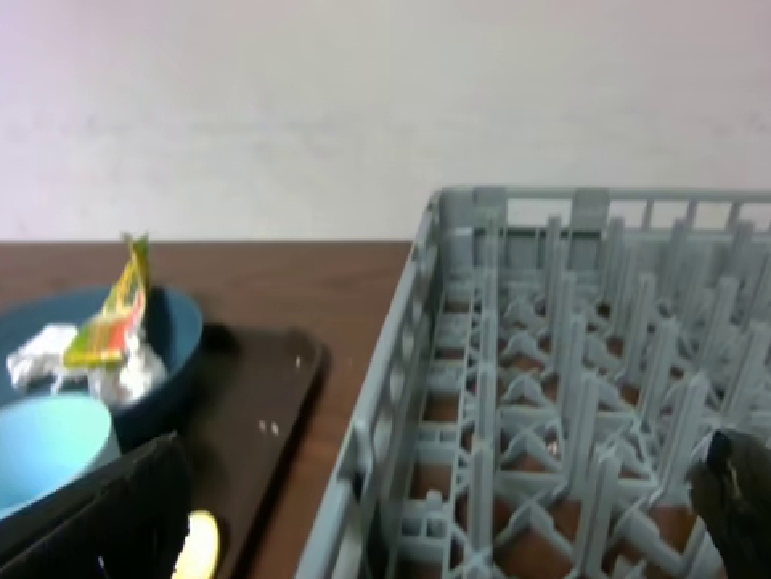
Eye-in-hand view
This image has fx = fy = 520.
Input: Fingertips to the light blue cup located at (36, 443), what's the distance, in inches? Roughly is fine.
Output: 11 inches.
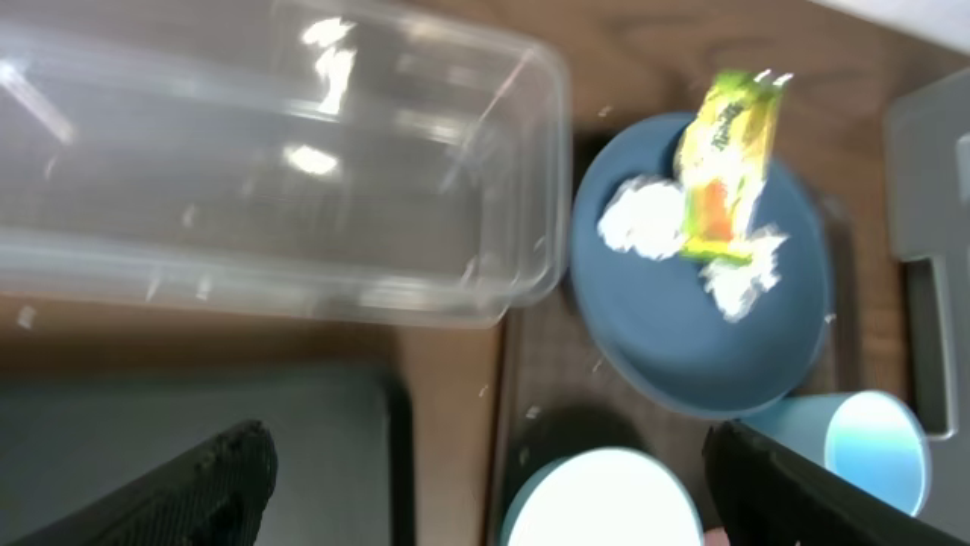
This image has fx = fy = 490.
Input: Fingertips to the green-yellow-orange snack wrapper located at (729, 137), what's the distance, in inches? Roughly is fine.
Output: 12 inches.
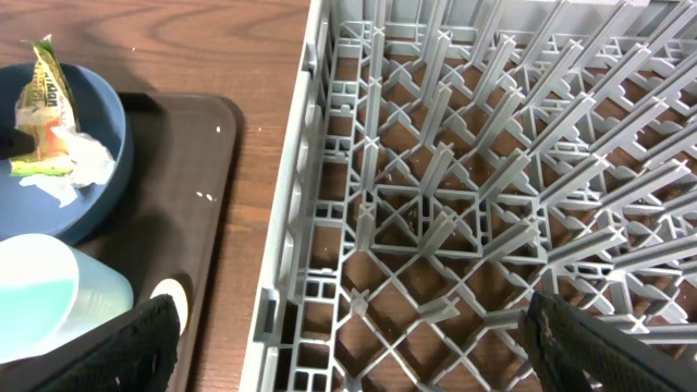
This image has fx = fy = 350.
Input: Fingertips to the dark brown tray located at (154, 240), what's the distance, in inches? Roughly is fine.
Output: 11 inches.
